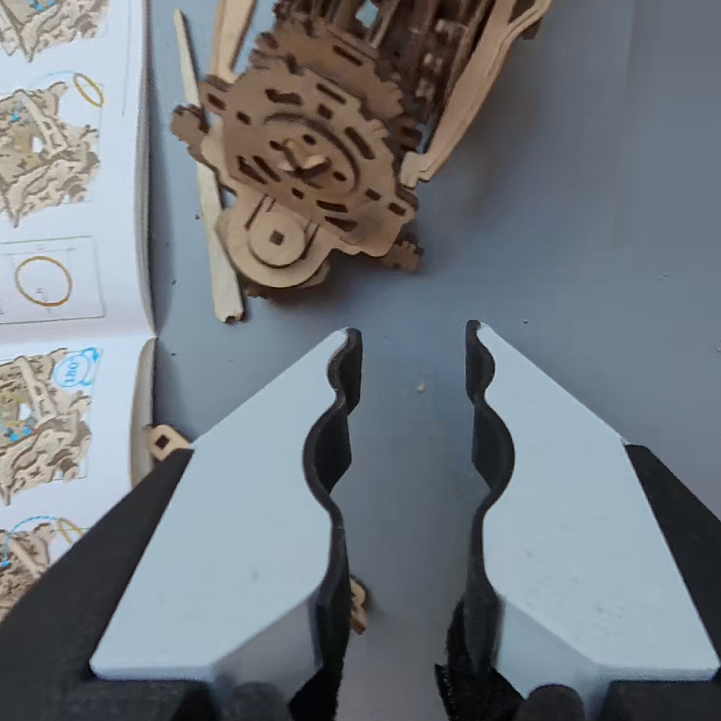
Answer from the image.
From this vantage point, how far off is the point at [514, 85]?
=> about 18.0 cm
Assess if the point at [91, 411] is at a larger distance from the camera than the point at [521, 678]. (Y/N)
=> Y
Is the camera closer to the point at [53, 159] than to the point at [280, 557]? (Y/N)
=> N
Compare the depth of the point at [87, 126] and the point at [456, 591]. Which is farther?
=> the point at [87, 126]
